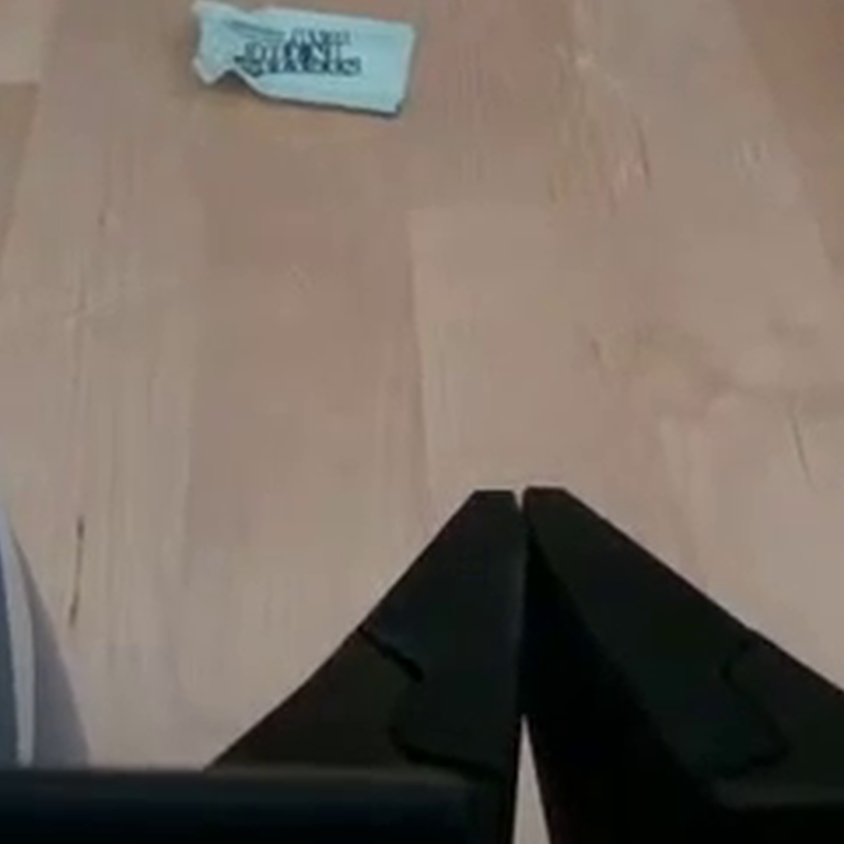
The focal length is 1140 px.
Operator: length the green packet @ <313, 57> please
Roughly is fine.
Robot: close to 5 centimeters
